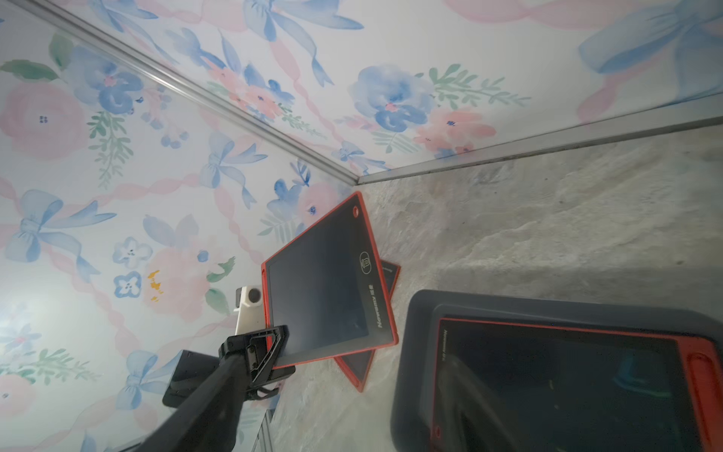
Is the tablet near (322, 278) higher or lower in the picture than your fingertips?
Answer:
Higher.
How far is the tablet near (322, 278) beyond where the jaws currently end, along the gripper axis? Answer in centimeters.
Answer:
18.1 centimeters.
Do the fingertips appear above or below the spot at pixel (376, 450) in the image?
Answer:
Above.
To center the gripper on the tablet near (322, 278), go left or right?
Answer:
Left.
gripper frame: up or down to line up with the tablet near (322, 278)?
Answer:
Down.
